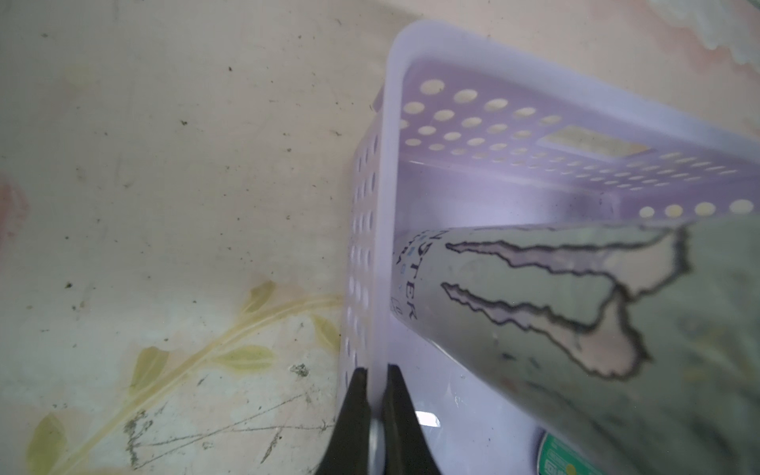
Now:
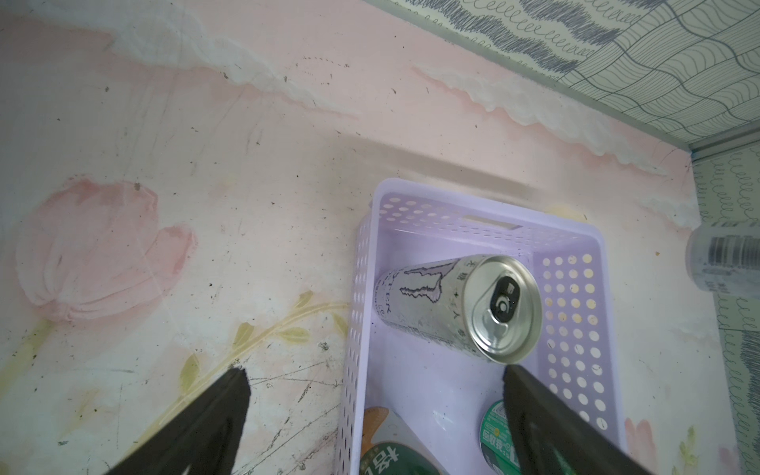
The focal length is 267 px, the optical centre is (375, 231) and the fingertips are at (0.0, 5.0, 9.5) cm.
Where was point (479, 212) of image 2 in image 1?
[601, 118]
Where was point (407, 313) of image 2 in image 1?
[464, 342]
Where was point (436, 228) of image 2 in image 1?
[488, 160]
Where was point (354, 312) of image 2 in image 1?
[351, 311]
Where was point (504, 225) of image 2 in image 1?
[619, 149]
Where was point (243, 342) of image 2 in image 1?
[150, 382]
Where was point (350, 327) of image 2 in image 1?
[345, 337]
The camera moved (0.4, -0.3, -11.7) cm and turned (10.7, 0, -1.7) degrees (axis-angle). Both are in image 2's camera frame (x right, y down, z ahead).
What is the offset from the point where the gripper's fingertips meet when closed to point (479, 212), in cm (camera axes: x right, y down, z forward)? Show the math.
In image 1: (601, 118)
Lens distortion: small
Corrected for the turn = (601, 118) rotated by (-10.7, 0, 1.7) degrees = (591, 179)
Shift in x = 591 − 479 = 112 px
Pixels from centre = 591 − 375 = 216 px
Depth = (focal length × move right − pixels from centre × move ahead) / shift = (267 × 0.4 − 216 × (-11.7)) / 112 = (106.8 − (-2527.2)) / 112 = 2634 / 112 = 23.5 cm
Right of the camera = (x − centre x) × depth / focal length = (479 − 375) × 23.5 / 267 = 9.2 cm
Down from the camera = (y − centre y) × depth / focal length = (212 − 231) × 23.5 / 267 = -1.7 cm
Offset = (right, down, depth) − fingertips = (9.2, -1.7, 23.5) − (0.0, 5.0, 9.5) = (9.2, -6.7, 14.0) cm
Between the fingers? no
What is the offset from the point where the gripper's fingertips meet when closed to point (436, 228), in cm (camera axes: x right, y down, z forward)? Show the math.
In image 1: (488, 160)
Lens distortion: small
Corrected for the turn = (488, 160) rotated by (-10.7, 0, 1.7) degrees = (486, 215)
Shift in x = 486 − 436 = 50 px
Pixels from centre = 486 − 375 = 111 px
Depth = (focal length × move right − pixels from centre × move ahead) / shift = (267 × 0.4 − 111 × (-11.7)) / 50 = (106.8 − (-1298.7)) / 50 = 1405.5 / 50 = 28.1 cm
Right of the camera = (x − centre x) × depth / focal length = (436 − 375) × 28.1 / 267 = 6.4 cm
Down from the camera = (y − centre y) × depth / focal length = (228 − 231) × 28.1 / 267 = -0.3 cm
Offset = (right, down, depth) − fingertips = (6.4, -0.3, 28.1) − (0.0, 5.0, 9.5) = (6.4, -5.3, 18.6) cm
Between the fingers? no
